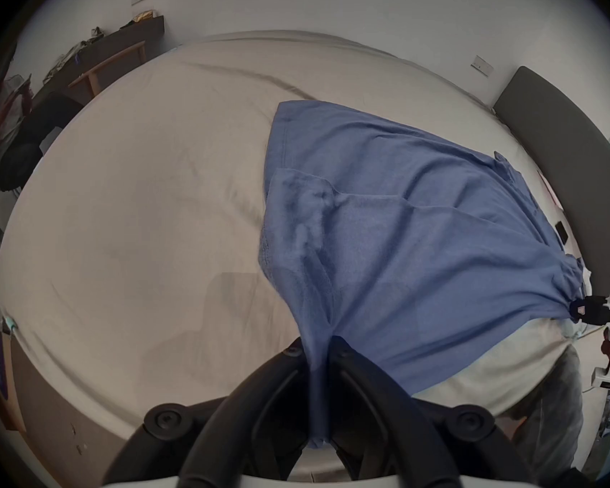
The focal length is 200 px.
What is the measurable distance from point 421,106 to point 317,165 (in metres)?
0.394

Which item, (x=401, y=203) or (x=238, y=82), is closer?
(x=401, y=203)

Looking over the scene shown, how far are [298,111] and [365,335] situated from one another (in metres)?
0.280

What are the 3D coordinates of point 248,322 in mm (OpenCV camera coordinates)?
(-39, 52, 129)

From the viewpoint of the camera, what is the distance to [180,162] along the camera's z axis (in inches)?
7.26

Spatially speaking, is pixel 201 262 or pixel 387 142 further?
pixel 387 142

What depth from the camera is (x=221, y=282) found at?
13.8 cm

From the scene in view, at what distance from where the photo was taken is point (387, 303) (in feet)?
0.460

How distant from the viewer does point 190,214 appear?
0.159 meters

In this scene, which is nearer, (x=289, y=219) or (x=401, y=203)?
(x=289, y=219)

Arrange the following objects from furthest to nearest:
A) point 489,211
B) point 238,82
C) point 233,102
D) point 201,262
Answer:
point 238,82, point 233,102, point 489,211, point 201,262

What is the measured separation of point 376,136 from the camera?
24.5 cm

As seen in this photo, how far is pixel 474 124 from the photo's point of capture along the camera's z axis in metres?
0.431

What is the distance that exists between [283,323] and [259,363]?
32mm

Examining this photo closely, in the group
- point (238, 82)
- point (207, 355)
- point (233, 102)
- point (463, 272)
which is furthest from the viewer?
point (238, 82)

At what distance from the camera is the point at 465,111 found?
0.491m

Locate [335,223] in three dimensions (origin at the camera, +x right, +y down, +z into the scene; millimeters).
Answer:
(26, -18, 173)

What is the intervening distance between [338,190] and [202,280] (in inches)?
5.62

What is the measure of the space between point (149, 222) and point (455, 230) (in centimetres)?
30.9

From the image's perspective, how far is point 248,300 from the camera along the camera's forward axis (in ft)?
0.444

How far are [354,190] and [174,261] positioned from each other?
174mm

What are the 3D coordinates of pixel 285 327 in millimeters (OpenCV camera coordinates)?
(-14, 56, 130)

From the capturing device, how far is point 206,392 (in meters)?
0.103
